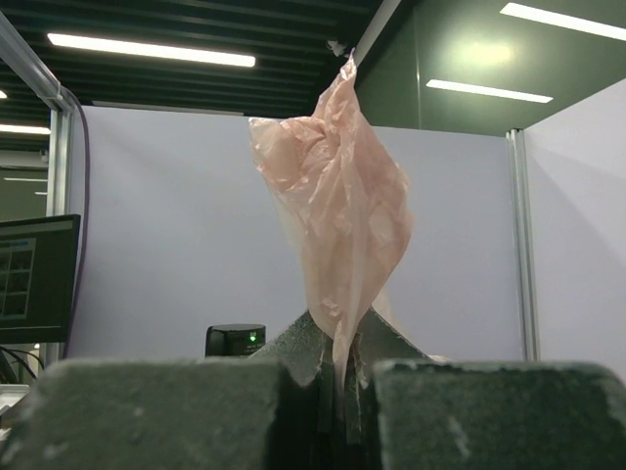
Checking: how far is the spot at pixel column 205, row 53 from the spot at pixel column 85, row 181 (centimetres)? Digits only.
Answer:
205.5
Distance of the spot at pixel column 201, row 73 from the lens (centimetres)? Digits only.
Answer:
290.2
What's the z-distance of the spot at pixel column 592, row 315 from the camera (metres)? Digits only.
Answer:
0.818
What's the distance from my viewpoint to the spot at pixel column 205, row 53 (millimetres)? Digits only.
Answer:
2615
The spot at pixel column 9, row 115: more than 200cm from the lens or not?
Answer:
yes
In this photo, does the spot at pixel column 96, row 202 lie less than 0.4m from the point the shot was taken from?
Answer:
no
